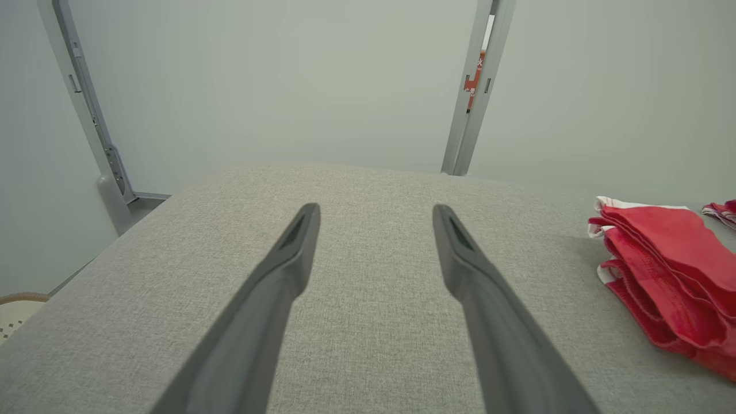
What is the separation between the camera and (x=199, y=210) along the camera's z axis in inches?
13.59

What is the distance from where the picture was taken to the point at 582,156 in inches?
29.63

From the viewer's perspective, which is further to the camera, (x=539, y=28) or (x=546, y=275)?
(x=539, y=28)

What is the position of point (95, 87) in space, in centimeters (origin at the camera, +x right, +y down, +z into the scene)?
(-73.7, -29.9, 72.2)

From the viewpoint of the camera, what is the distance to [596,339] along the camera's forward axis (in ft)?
0.727

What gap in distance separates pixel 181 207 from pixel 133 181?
721 mm

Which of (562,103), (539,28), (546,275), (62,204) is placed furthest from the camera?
(562,103)

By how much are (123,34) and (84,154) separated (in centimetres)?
32.3

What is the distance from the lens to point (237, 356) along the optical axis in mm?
57

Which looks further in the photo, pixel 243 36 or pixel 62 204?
pixel 243 36

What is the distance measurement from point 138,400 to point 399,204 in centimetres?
30.3

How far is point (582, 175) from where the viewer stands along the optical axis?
0.781 metres

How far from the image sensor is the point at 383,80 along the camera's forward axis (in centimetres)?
69.0

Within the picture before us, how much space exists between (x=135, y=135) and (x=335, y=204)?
2.567ft

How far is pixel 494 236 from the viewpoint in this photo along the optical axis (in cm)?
32.5

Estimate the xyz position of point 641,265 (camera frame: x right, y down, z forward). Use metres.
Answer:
(0.235, 0.059, 0.230)

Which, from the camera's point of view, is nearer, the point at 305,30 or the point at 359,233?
the point at 359,233

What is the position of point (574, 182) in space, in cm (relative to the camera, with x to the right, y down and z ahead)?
(59.2, -4.3, 79.0)

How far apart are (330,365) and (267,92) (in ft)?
2.265

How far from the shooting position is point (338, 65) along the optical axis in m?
0.677

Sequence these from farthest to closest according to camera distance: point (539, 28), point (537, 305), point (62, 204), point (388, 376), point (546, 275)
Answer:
point (539, 28)
point (62, 204)
point (546, 275)
point (537, 305)
point (388, 376)

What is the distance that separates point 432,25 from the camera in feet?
2.054

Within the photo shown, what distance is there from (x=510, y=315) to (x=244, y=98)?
803mm
